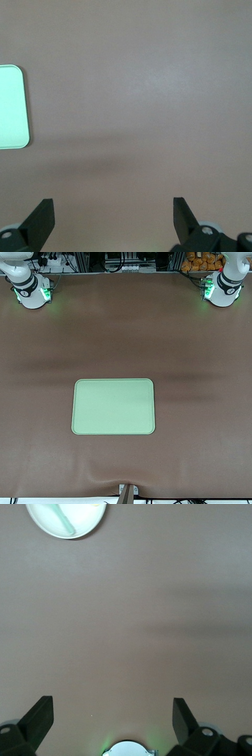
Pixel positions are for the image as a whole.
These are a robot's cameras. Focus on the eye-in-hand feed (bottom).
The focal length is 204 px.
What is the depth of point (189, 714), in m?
0.126
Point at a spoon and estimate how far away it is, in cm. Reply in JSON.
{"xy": [62, 519], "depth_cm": 51.4}
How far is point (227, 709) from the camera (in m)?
0.656
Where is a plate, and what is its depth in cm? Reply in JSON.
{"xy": [80, 522], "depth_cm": 52.1}
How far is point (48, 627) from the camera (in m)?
0.607
